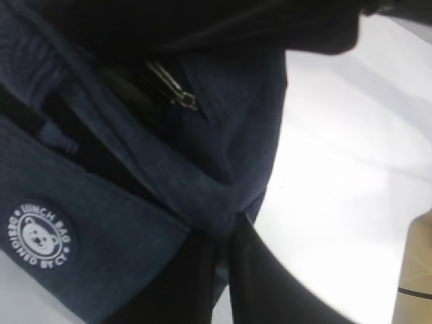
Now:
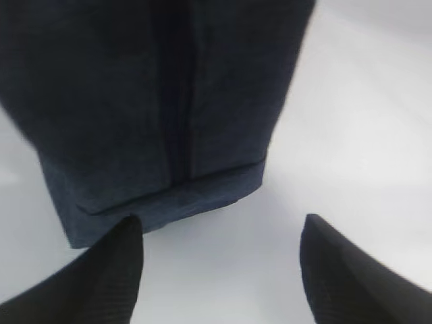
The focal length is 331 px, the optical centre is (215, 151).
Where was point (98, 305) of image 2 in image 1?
on the gripper
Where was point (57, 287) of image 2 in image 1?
on the gripper
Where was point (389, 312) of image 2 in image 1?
on the gripper
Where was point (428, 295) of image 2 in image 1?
on the gripper
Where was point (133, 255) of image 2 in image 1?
on the gripper
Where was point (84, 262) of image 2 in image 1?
on the gripper
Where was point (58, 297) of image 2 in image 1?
on the gripper
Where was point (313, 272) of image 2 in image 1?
on the gripper
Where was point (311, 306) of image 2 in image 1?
on the gripper
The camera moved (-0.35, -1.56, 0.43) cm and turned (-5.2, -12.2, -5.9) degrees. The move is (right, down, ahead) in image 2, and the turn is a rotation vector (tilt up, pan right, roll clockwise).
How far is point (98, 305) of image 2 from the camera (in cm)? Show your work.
Same point in image 1: it moves with the camera, so can't triangulate
Depth by eye ≈ 8.0 cm
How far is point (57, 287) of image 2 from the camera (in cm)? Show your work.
Same point in image 1: it moves with the camera, so can't triangulate
Depth by eye ≈ 7.5 cm
